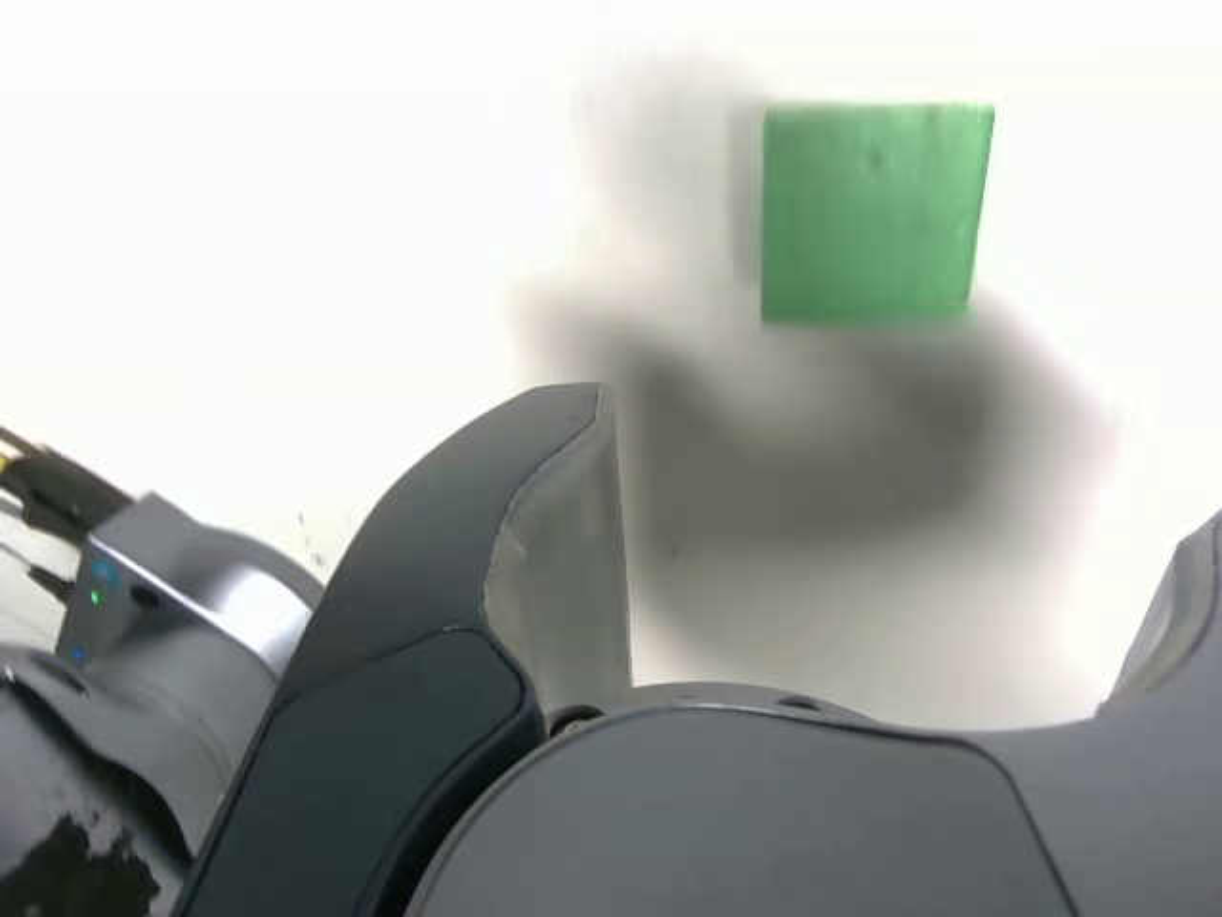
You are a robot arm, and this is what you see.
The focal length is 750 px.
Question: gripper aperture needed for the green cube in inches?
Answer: About 1.9 inches.

